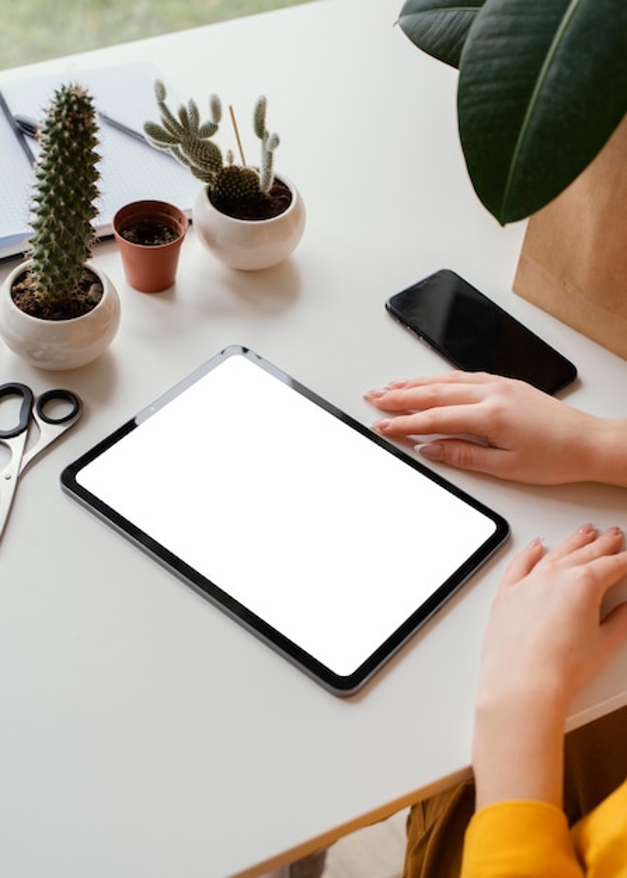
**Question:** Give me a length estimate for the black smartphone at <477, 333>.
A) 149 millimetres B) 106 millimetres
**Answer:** A

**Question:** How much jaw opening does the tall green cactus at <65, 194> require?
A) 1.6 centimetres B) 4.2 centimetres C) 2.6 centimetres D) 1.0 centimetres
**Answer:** B

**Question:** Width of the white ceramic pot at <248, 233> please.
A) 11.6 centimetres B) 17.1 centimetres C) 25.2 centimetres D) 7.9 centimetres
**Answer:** D

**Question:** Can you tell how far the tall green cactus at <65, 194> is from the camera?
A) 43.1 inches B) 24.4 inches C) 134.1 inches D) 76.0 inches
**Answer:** A

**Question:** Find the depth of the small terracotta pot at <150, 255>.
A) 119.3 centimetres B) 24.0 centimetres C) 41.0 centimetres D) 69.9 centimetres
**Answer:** A

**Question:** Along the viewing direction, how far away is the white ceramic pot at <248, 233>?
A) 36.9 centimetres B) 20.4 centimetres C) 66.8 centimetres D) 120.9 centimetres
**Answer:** D

